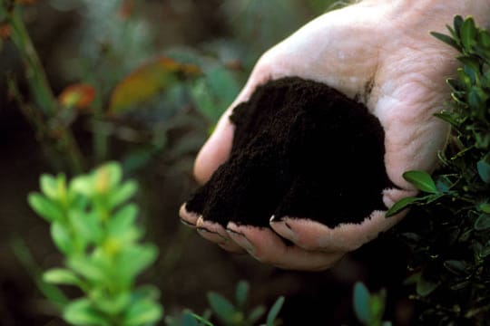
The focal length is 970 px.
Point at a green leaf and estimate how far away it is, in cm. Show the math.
Position in the image: (61, 277)
Opposite edges: (43, 274), (81, 280)
Apparent span = sqrt((81 - 43)**2 + (280 - 274)**2) = 38 px
Real span ~ 1.6 cm
Distance = focal length * real span / apparent span = 970 * 1.6 / 38 = 40.8 cm
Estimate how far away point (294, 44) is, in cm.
51.1
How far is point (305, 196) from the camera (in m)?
0.434
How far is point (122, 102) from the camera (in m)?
0.622
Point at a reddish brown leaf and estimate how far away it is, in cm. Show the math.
Position in the image: (148, 82)
Opposite edges: (109, 105), (192, 64)
Apparent span = sqrt((192 - 109)**2 + (105 - 64)**2) = 93 px
Real span ~ 6.0 cm
Distance = focal length * real span / apparent span = 970 * 6.0 / 93 = 62.6 cm
